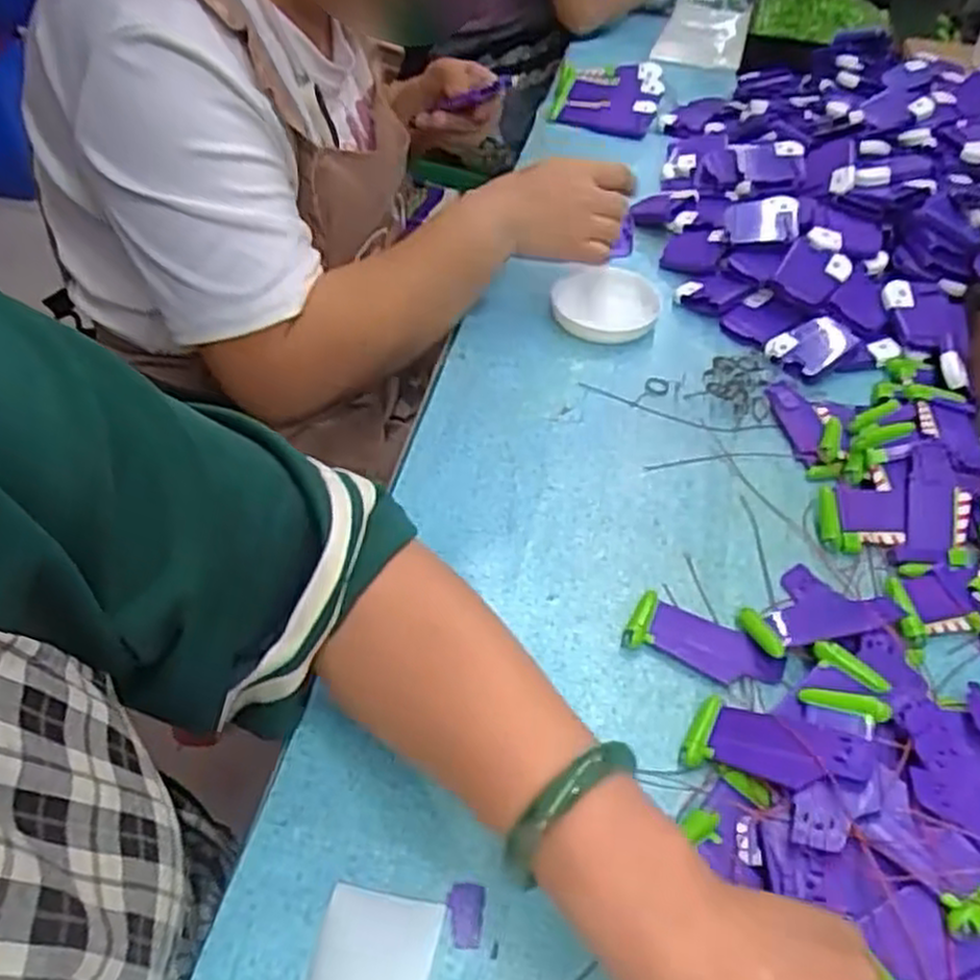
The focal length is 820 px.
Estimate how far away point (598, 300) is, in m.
0.689
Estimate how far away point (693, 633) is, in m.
0.471
